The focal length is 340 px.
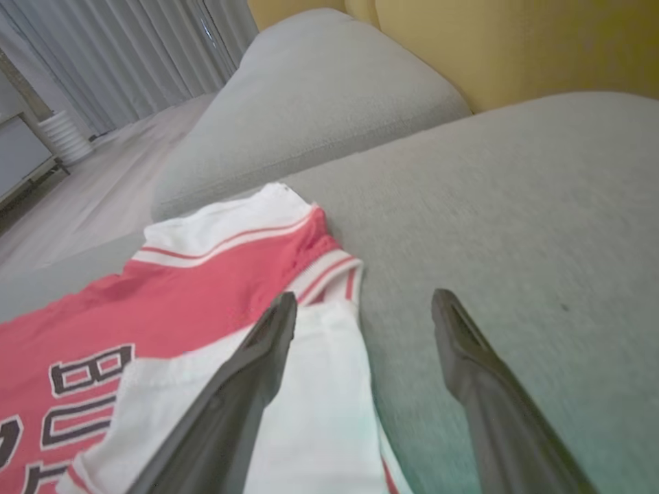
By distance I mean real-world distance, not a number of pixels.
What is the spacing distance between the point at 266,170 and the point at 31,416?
40.4 cm

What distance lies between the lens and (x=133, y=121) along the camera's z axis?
3569 millimetres

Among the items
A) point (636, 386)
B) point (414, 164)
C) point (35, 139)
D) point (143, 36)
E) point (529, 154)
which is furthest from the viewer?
point (143, 36)

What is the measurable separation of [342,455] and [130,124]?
4.14 meters

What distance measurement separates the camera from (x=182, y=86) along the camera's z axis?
11.163ft

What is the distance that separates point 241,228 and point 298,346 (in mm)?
133

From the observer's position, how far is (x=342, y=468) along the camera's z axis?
0.12 meters

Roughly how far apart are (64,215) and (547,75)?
2286 mm

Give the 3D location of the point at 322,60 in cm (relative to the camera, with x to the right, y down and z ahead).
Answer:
(-1.5, -42.7, 81.5)

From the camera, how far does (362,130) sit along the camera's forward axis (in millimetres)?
508

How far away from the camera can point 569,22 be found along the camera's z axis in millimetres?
389

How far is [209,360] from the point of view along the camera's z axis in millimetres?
185

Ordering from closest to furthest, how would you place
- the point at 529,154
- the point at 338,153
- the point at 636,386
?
the point at 636,386
the point at 529,154
the point at 338,153

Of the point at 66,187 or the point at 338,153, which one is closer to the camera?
the point at 338,153

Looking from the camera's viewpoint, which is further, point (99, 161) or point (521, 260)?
point (99, 161)

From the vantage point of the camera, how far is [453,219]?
21.4cm

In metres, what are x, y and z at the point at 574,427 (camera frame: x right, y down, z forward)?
(0.090, 0.066, 0.110)

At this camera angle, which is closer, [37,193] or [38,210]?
[38,210]

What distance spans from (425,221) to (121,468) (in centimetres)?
21.0

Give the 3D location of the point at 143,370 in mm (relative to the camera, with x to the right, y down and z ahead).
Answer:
(-104, 69, 193)

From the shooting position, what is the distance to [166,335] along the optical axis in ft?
0.70

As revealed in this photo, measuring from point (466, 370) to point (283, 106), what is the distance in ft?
2.02

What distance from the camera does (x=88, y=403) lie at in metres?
0.19
